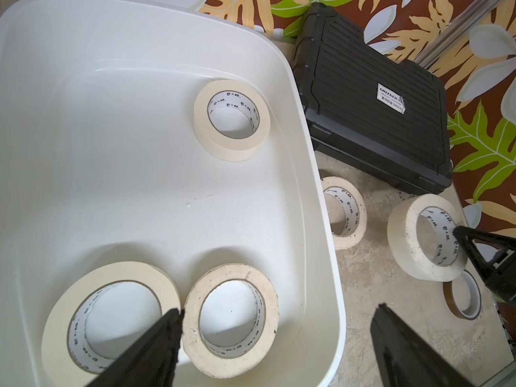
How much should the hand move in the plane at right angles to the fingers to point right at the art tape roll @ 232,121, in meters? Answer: Left: 0.084 m, up: 0.021 m
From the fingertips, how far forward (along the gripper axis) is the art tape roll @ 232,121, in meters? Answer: 0.330 m
